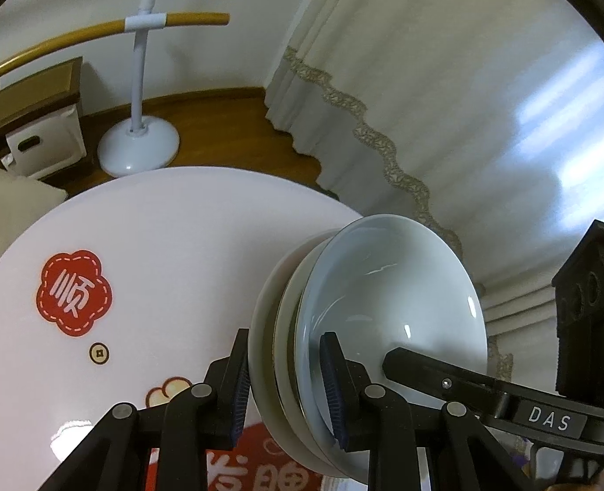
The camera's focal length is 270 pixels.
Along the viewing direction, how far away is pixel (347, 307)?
About 16.0 cm.
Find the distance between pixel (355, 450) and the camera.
About 6.3 cm.
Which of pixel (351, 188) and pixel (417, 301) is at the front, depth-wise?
Pixel (417, 301).
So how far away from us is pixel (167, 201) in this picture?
About 24.5 cm.
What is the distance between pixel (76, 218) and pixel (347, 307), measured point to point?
About 26.0 cm.
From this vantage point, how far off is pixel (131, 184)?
About 23.4 cm.
